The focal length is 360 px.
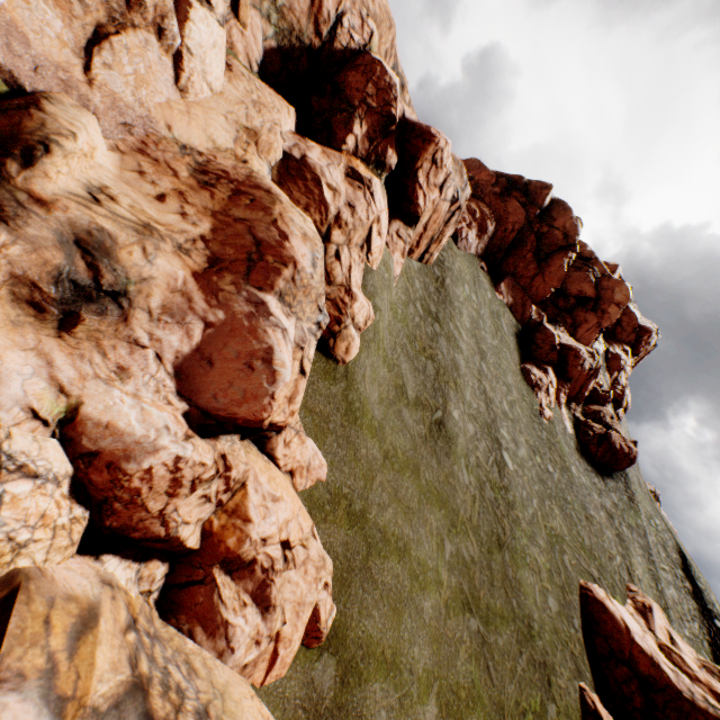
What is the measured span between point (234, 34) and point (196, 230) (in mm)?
10834

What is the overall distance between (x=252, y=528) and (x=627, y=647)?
27258 mm

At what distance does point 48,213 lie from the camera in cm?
555

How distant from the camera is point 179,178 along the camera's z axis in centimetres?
827

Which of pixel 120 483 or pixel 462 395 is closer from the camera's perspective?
pixel 120 483

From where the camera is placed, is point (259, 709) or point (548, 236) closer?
point (259, 709)

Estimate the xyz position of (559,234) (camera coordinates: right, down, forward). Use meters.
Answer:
(21.91, -13.76, 39.50)

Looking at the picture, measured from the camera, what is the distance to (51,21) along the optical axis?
6527mm

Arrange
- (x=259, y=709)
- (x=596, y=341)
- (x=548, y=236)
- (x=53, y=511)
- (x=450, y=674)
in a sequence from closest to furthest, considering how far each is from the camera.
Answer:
(x=53, y=511) < (x=259, y=709) < (x=450, y=674) < (x=548, y=236) < (x=596, y=341)

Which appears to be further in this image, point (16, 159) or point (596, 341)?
point (596, 341)

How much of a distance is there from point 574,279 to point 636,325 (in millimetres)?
19578

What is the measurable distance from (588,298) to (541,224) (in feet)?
51.3

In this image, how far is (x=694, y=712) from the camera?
65.0ft

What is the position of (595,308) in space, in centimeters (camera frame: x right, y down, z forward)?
(3188, -692, 4869)

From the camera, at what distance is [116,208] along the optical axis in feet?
21.8

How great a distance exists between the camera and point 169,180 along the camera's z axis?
8047 millimetres

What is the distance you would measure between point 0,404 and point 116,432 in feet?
4.63

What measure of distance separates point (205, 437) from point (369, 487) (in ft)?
27.6

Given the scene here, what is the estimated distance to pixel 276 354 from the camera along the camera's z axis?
7.54 meters

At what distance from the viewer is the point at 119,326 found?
628 centimetres

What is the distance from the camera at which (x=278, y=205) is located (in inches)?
354

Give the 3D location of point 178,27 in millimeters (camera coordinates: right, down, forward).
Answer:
(-4302, -7871, 8523)

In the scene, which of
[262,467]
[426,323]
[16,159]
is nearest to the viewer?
[16,159]
